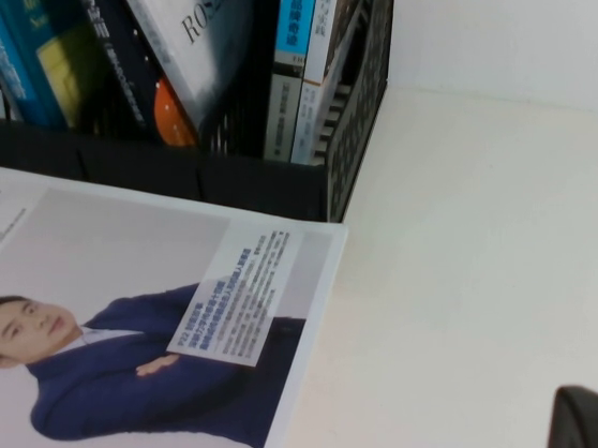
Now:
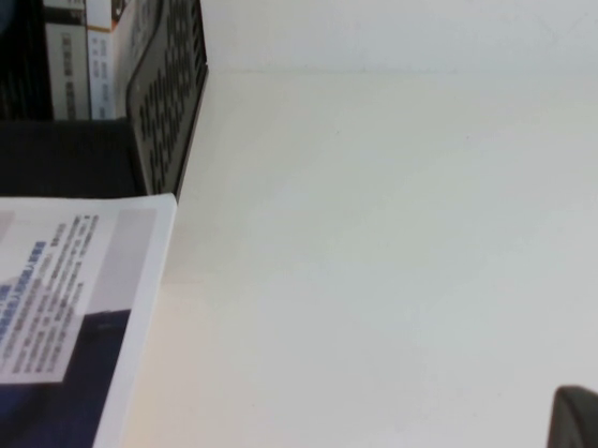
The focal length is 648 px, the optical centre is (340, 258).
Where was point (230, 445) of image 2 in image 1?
[361, 433]
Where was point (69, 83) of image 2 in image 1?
[281, 118]
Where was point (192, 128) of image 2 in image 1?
[366, 144]
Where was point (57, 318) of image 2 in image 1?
[255, 316]
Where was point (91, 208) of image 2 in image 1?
[285, 226]
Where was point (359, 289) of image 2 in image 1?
[482, 324]
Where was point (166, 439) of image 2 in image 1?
[315, 418]
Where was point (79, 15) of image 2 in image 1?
[299, 70]
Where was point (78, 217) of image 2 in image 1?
[275, 232]
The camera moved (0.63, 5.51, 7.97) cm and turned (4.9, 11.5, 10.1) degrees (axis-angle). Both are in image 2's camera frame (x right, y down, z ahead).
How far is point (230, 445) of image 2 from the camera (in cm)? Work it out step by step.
In image 1: (361, 433)
Lens distortion: small
Without the rotation = (361, 433) rotated by (-4.9, -11.5, -10.1) degrees = (266, 501)
Shift in y = 501 - 445 = 56 px
Pixels from centre = 501 - 258 = 243 px
Depth = (focal length · move down - pixels from centre · move ahead) / shift = (648 · 5.51 - 243 · 7.97) / 56 = (3570.48 - 1936.71) / 56 = 1633.77 / 56 = 29.2 cm
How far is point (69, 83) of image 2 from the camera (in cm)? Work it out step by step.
In image 1: (281, 118)
Lens distortion: small
Without the rotation = (281, 118) rotated by (-4.9, -11.5, -10.1) degrees = (128, 195)
Shift in y = 195 - 83 = 112 px
Pixels from centre = 195 - 258 = -63 px
Depth = (focal length · move down - pixels from centre · move ahead) / shift = (648 · 5.51 - (-63) · 7.97) / 112 = (3570.48 - (-502.11)) / 112 = 4072.59 / 112 = 36.4 cm
